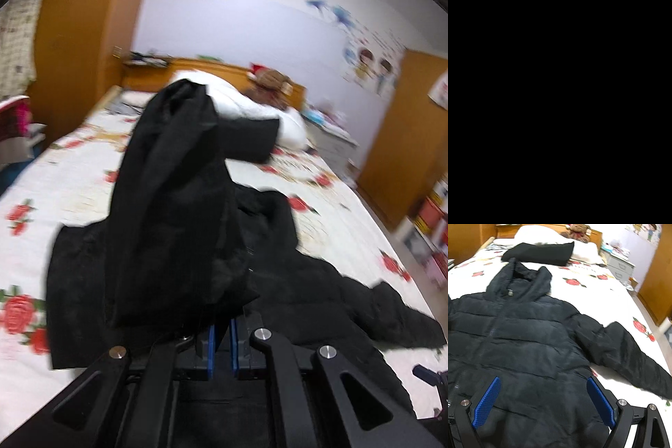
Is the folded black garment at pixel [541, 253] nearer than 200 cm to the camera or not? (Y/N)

Y.

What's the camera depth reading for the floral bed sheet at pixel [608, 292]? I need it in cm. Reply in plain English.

The depth is 63.1 cm.

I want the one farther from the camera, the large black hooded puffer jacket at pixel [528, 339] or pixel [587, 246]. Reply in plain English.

Pixel [587, 246] is further away.

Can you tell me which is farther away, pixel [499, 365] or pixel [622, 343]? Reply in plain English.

Pixel [622, 343], by depth.

